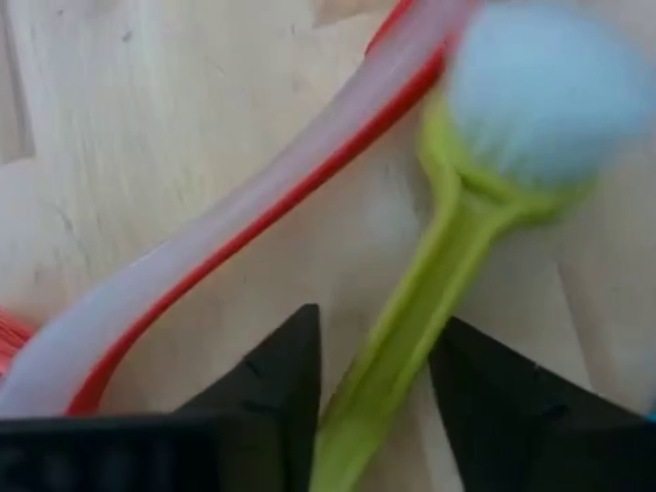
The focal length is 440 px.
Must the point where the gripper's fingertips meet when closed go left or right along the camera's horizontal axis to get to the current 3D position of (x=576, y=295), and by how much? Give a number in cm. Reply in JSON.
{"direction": "right", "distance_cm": 4.8}

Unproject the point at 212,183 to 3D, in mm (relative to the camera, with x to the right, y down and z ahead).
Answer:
(-31, -17, 120)

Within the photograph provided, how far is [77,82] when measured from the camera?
128 millimetres

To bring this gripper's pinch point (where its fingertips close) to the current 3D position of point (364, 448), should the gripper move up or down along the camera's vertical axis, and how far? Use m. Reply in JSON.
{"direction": "down", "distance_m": 0.028}

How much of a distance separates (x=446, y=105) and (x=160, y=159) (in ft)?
0.25

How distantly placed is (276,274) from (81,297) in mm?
55

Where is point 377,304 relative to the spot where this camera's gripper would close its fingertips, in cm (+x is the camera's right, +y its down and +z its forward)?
(0.0, -0.5, 0.3)

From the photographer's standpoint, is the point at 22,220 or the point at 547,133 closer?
the point at 547,133

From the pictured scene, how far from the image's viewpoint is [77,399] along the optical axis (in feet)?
0.39

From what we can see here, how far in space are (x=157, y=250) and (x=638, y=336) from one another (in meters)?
0.12

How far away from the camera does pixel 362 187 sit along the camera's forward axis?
115mm

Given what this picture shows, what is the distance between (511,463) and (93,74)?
5.49 inches

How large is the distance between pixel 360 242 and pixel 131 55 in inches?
3.30

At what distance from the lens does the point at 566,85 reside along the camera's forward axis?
0.312 feet

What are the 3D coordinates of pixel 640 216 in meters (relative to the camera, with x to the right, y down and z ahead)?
(0.076, -0.007, 0.105)

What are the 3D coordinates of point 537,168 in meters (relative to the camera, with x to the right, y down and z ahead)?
(0.047, -0.017, 0.097)

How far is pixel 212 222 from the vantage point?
118 millimetres

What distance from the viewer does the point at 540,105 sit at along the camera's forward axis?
9.6cm

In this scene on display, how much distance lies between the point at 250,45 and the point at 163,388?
3.76 inches

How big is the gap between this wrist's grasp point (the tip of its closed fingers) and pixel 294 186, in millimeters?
42

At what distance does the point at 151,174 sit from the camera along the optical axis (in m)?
0.12

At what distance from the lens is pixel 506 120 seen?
0.10 meters

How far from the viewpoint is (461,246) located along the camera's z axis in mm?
100
